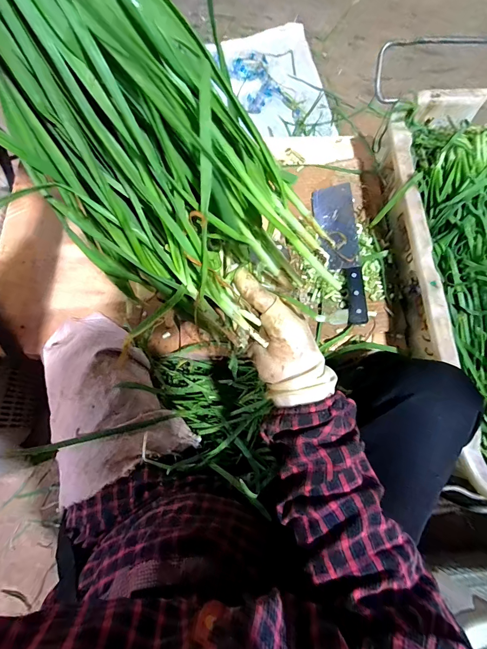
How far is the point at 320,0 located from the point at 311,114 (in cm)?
49.1

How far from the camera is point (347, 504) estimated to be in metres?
0.27

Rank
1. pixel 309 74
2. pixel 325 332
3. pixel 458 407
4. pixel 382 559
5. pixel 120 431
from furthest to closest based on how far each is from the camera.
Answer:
pixel 309 74
pixel 325 332
pixel 120 431
pixel 458 407
pixel 382 559

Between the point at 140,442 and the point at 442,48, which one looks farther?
the point at 442,48

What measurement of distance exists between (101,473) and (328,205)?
555 millimetres

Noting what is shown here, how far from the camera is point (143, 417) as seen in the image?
0.45 m

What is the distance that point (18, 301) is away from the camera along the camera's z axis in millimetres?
551

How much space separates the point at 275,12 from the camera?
1.10 metres

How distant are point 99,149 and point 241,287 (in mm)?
151

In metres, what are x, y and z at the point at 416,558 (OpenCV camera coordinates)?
(0.151, 0.205, 0.280)

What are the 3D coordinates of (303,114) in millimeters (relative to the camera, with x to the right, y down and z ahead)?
(183, -636, 973)

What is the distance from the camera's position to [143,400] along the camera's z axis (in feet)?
1.52

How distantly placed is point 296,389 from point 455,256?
41.3cm

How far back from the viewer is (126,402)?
1.467 feet

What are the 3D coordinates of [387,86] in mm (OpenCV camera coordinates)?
(464, -768, 1036)

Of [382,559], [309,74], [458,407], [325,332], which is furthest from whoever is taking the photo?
[309,74]

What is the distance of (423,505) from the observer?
1.170 ft

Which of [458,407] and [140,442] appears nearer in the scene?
[458,407]

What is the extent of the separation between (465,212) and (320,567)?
21.68 inches

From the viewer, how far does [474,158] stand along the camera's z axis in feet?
1.73

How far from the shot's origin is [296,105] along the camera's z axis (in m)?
0.98

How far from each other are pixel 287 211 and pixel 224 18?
4.002ft

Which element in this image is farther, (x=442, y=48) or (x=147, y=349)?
(x=442, y=48)
